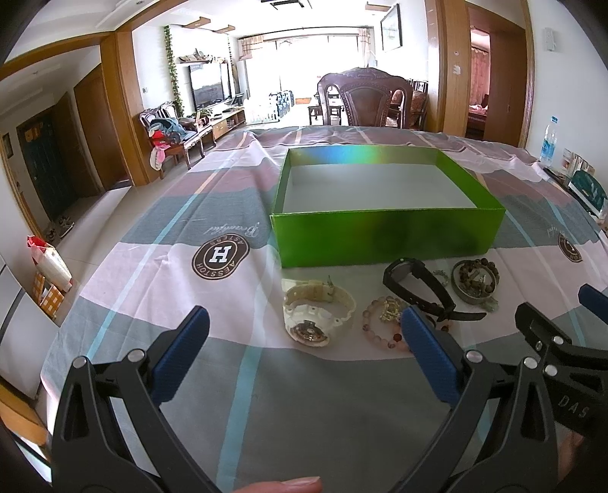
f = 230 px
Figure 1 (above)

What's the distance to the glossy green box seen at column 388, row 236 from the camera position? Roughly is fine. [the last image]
23 cm
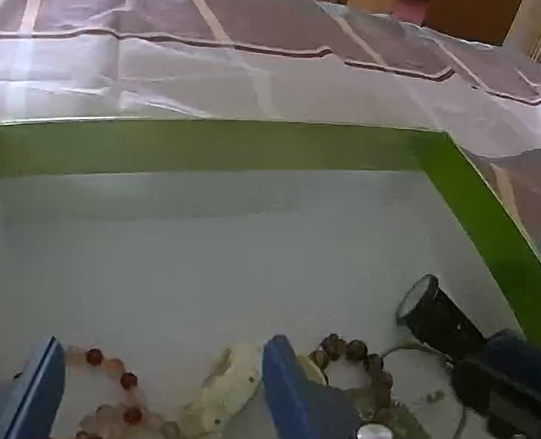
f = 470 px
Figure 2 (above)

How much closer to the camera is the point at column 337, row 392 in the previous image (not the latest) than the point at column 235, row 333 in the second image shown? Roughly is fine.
7 cm
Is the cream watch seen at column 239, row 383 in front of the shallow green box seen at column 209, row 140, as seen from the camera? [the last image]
Yes
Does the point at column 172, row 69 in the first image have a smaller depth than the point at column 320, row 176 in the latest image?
No
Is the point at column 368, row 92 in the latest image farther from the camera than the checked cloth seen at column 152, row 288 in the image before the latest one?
Yes
